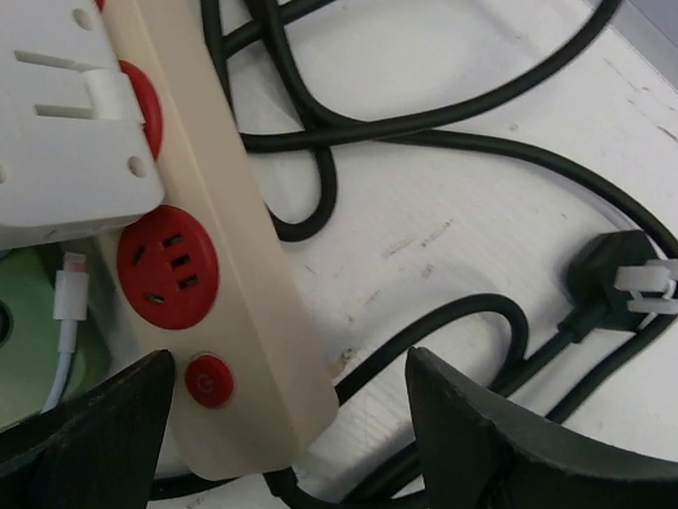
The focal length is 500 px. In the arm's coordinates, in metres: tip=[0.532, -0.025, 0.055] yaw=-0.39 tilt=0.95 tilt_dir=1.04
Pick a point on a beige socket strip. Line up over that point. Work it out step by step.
Beige socket strip: pixel (257, 327)
Where the gripper would land: (291, 359)
Gap right in the image ≈ -0.010 m
Gap up in the image ≈ 0.009 m
Image right, in the arm's axes = (cos(yaw), sin(yaw)) = (cos(-0.39), sin(-0.39)) = (0.925, -0.380)
Image up, in the arm's axes = (-sin(yaw), cos(yaw)) = (0.380, 0.925)
Move = gap right · image right + gap up · image up = -0.010 · (0.925, -0.380) + 0.009 · (0.380, 0.925) = (-0.006, 0.012) m
New position = tip + move = (0.532, -0.025) + (-0.006, 0.012) = (0.526, -0.013) m
Length of the move = √((-0.006)² + 0.012²) = 0.013 m
Lined up to begin with (within 0.02 m)? 0.013 < 0.02, so yes
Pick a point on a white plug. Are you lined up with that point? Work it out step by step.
White plug: pixel (26, 152)
Where the gripper would land: (291, 359)
Gap right in the image ≈ -0.062 m
Gap up in the image ≈ 0.046 m
Image right, in the arm's axes = (cos(yaw), sin(yaw)) = (cos(-0.39), sin(-0.39)) = (0.925, -0.380)
Image up, in the arm's axes = (-sin(yaw), cos(yaw)) = (0.380, 0.925)
Move = gap right · image right + gap up · image up = -0.062 · (0.925, -0.380) + 0.046 · (0.380, 0.925) = (-0.040, 0.066) m
New position = tip + move = (0.532, -0.025) + (-0.040, 0.066) = (0.492, 0.041) m
Length of the move = √((-0.040)² + 0.066²) = 0.077 m
Lined up (within 0.02 m)? 0.077 ≥ 0.02, so no
